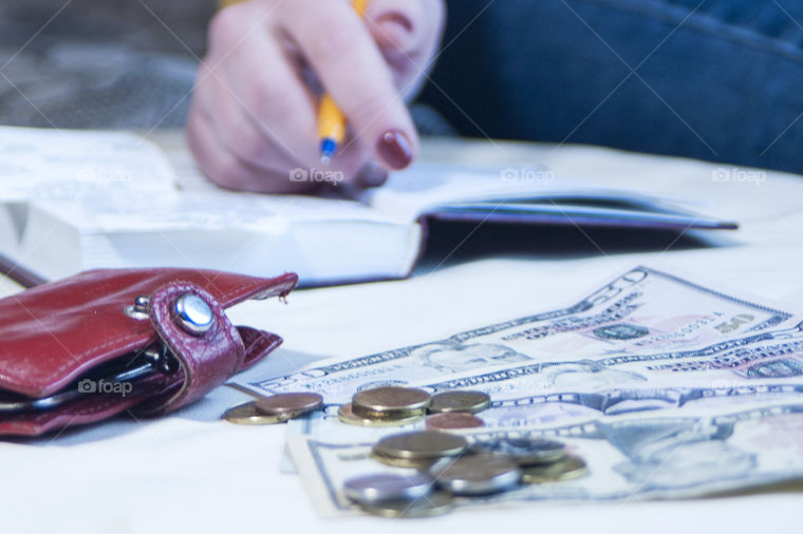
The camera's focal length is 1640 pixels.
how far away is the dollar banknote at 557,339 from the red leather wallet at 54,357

14 cm.

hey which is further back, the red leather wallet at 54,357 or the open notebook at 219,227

The open notebook.

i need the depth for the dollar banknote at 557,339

43 cm.

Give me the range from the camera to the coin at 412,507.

32 cm.

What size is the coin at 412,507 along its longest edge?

2 cm.

